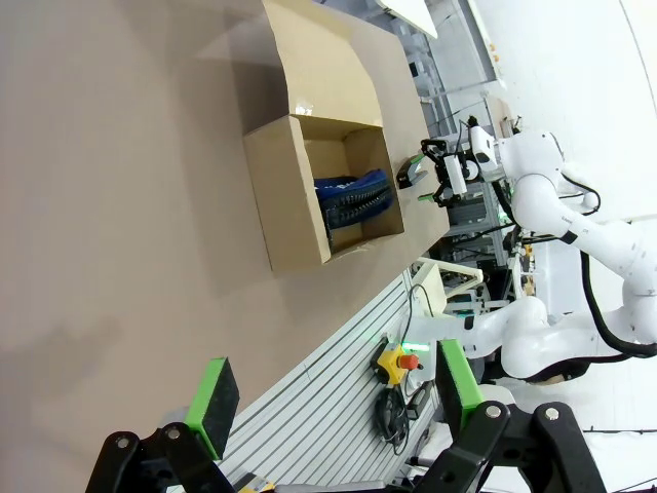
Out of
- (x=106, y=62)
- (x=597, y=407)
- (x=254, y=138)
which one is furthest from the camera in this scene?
(x=597, y=407)

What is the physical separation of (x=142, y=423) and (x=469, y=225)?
2.491m

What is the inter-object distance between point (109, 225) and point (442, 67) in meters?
3.786

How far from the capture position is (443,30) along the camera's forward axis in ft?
10.466

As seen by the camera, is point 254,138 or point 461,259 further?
point 461,259

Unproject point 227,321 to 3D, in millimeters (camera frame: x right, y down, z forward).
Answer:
(-120, 81, 419)

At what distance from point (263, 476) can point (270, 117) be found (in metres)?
0.607

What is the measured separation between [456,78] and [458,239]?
5.788 feet

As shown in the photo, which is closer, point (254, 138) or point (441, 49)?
point (254, 138)

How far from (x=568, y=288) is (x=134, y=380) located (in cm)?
260.7

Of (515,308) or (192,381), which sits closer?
(192,381)

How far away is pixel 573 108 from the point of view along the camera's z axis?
9.872 feet

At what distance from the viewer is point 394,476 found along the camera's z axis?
0.948m

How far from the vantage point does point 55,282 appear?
10.48 inches

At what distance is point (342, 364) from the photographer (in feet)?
2.659

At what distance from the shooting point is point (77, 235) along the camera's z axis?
0.941 ft

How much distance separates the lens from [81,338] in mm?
280

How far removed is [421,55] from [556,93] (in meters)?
1.457

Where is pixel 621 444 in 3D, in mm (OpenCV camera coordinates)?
(2043, 1345, 1772)

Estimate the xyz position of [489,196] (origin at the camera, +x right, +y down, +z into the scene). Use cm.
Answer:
(108.6, -37.8, 237.0)

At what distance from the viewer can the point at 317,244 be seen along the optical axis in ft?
1.452

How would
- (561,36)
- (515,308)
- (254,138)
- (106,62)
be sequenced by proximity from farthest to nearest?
(561,36) > (515,308) > (254,138) > (106,62)

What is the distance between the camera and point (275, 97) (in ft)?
1.711
